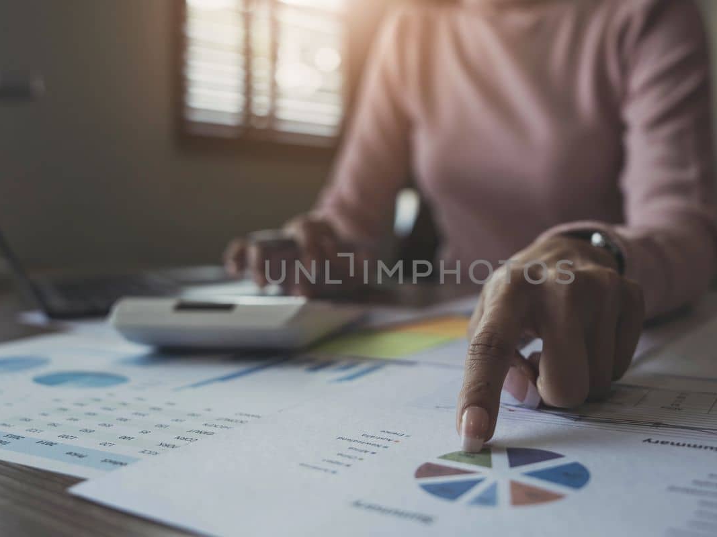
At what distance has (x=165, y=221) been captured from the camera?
2.04 metres

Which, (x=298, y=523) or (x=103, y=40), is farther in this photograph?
(x=103, y=40)

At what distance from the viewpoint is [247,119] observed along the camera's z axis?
2170mm

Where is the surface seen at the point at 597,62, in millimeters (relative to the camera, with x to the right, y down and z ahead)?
(351, -304, 1012)

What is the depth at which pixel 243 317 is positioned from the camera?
53 cm

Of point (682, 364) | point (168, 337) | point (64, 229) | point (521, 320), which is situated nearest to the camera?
point (521, 320)

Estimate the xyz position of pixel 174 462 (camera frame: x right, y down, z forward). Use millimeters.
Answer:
(-74, 79, 292)

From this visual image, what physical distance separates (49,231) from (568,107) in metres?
1.34

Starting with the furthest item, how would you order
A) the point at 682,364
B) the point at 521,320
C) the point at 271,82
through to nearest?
the point at 271,82 > the point at 682,364 > the point at 521,320

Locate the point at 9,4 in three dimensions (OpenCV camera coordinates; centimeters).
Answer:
(-80, -61, 170)

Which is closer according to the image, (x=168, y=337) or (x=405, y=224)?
(x=168, y=337)

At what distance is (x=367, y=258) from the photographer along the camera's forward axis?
101 centimetres

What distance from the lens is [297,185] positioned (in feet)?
7.61

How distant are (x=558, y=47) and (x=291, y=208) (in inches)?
53.0

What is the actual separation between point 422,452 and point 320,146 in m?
2.12

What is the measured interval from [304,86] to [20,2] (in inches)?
33.3

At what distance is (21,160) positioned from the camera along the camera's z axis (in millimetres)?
1759

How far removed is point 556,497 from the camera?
0.79 ft

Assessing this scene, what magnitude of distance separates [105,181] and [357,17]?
3.40ft

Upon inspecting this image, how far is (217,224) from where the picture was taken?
214cm

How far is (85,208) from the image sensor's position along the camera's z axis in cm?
188

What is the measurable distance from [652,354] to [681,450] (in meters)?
0.22
